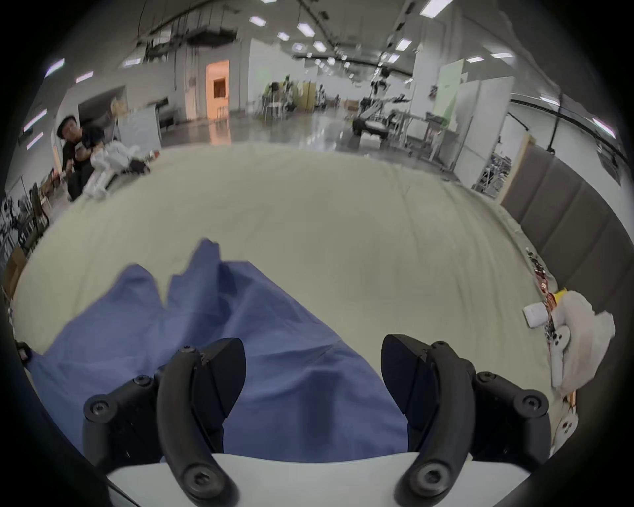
point (283, 287) farther than point (261, 365) by (mm)	47
point (255, 119) farther than point (322, 319) by (mm)	4004
the shirt located at (277, 337) farther than point (323, 406) by (mm)	56
